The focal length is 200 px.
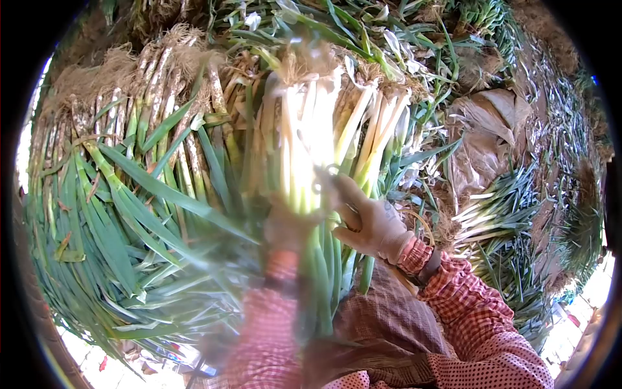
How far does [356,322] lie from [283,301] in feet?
0.77

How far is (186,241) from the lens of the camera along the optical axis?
46.1cm

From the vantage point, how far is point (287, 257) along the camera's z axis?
332mm

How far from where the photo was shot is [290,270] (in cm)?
32.3

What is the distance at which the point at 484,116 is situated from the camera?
2.197 ft

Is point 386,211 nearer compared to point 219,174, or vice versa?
point 386,211

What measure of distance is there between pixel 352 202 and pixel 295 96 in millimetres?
266

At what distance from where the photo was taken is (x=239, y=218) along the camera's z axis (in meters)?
0.49

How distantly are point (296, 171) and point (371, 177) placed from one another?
0.617ft

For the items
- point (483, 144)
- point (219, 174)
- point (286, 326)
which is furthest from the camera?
point (483, 144)

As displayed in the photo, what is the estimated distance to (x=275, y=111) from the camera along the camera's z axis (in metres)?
0.47

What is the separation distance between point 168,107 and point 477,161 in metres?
1.30

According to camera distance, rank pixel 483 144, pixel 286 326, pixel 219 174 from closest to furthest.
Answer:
pixel 286 326
pixel 219 174
pixel 483 144

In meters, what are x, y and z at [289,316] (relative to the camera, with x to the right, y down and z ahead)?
(-0.047, 0.179, 0.290)

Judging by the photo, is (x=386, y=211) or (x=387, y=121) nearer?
(x=386, y=211)

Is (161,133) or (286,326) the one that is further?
(161,133)

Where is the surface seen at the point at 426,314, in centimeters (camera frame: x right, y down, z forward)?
(25.7, 25.3, 36.8)

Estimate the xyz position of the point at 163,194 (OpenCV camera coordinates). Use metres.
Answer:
(-0.323, -0.025, 0.324)

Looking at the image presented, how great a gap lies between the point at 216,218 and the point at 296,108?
0.31 meters

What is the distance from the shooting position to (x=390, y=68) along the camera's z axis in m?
0.48

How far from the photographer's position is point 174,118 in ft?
1.12

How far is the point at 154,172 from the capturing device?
0.34 m

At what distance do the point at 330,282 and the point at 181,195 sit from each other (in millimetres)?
384
